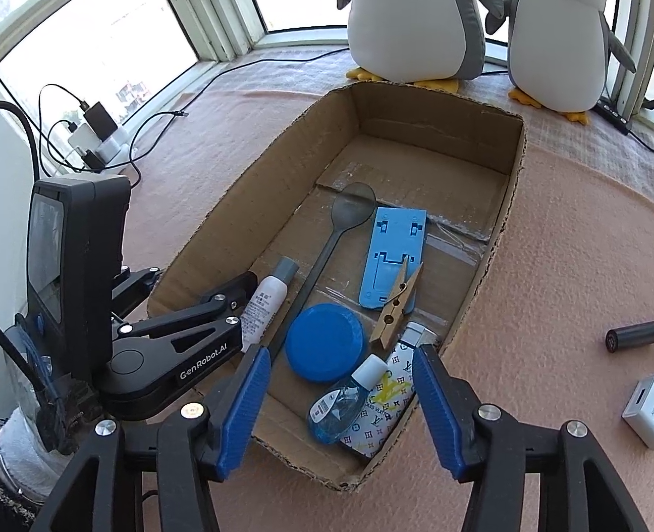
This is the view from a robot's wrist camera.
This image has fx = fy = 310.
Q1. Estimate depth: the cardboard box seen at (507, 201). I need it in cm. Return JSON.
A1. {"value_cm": 15.3}

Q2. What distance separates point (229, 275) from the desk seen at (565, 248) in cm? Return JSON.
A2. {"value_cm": 26.3}

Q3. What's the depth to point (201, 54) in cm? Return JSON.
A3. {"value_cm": 53.0}

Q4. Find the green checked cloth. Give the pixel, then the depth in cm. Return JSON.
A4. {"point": null, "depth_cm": null}

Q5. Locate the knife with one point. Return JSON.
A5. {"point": null}

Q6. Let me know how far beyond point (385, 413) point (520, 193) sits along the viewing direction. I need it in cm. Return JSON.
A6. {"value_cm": 6.6}

